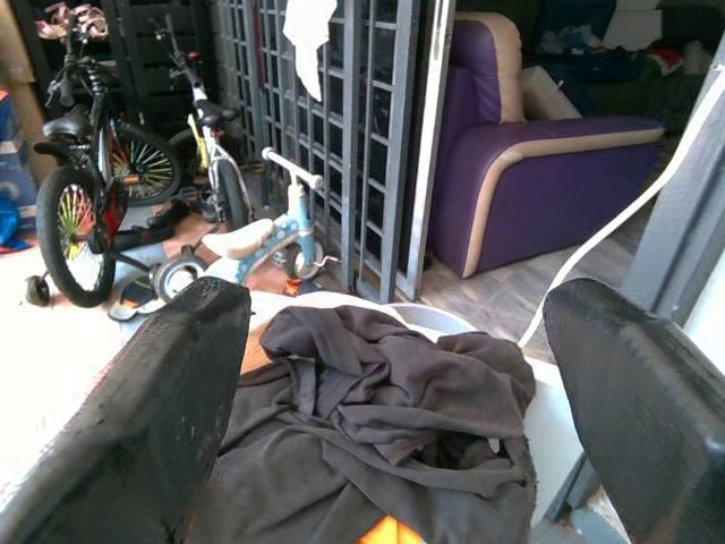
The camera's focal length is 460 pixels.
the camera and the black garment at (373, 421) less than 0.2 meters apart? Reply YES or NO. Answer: NO.
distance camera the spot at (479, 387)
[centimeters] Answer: 31.1 centimeters.
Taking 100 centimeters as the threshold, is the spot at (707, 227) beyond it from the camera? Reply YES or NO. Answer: NO.
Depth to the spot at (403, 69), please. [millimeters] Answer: 1073 millimeters.
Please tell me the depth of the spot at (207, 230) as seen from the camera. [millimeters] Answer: 1811 millimeters.
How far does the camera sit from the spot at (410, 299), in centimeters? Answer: 142.5 centimeters.
